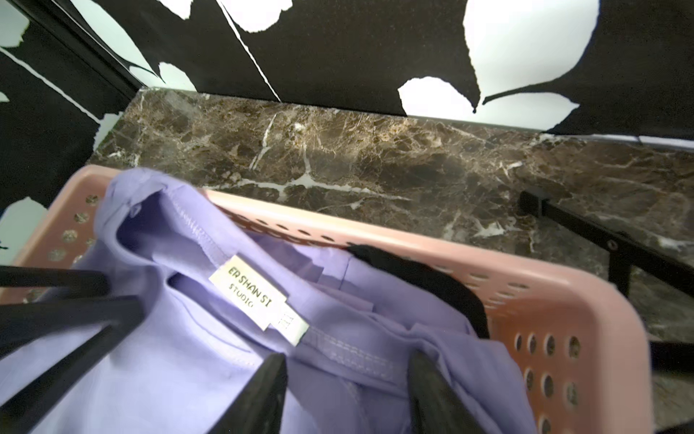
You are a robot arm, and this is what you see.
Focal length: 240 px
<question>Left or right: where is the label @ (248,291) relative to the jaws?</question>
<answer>left</answer>
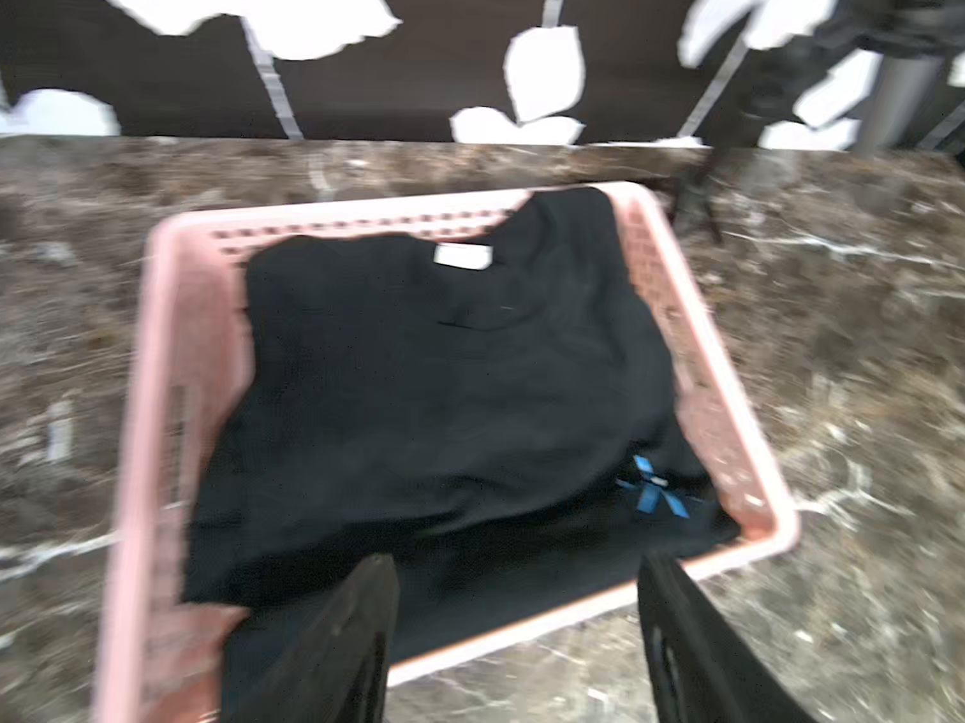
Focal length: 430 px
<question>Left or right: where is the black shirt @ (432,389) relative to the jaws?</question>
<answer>left</answer>
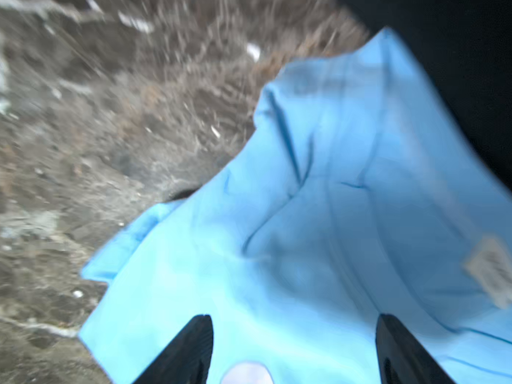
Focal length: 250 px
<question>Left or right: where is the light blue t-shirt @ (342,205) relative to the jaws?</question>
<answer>right</answer>
